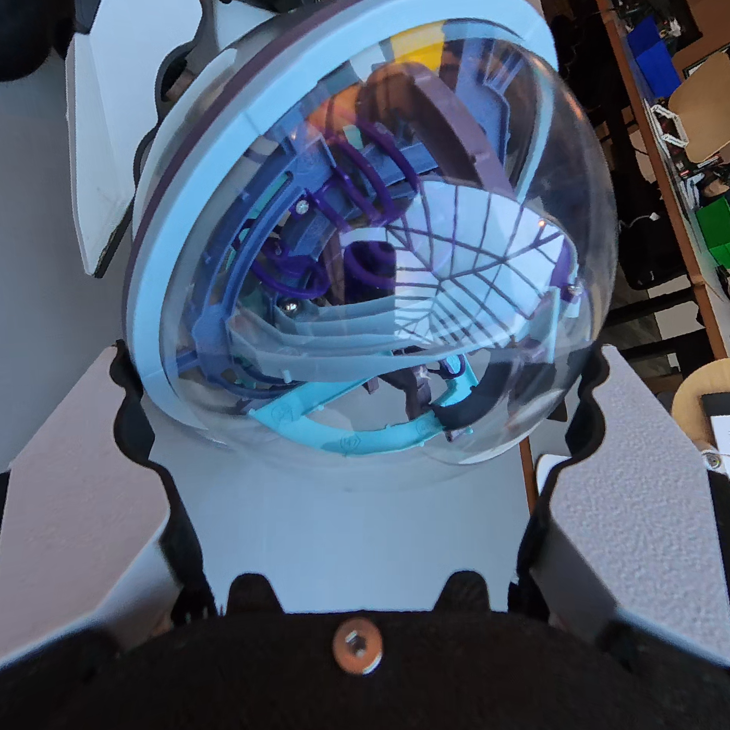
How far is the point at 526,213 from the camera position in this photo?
0.096m

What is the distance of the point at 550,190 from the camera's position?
0.098 metres

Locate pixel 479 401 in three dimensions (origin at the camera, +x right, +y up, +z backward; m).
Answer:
(0.029, -0.009, -0.107)

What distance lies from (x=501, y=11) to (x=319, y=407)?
10.2 centimetres

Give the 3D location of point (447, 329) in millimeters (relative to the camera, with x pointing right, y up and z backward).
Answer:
(19, 8, -96)

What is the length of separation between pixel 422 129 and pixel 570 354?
0.066 meters

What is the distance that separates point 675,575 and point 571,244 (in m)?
0.072

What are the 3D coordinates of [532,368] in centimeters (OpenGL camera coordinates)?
(4.2, -0.1, -10.6)

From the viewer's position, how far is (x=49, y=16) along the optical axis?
7.81 inches

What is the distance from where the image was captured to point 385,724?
45 mm

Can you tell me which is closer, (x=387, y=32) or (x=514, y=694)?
(x=514, y=694)

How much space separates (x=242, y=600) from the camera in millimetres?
59

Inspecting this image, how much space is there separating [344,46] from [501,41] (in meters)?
0.041

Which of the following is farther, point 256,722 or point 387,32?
point 387,32

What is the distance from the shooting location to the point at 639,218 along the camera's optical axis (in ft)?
5.027

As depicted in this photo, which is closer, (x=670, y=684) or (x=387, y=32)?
(x=670, y=684)

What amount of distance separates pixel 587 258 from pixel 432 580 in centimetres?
25.3

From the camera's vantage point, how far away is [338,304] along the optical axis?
0.097 metres

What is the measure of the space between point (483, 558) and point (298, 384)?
0.942 feet

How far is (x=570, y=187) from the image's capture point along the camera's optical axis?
10.0 cm

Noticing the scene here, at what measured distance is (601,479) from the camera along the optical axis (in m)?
0.076
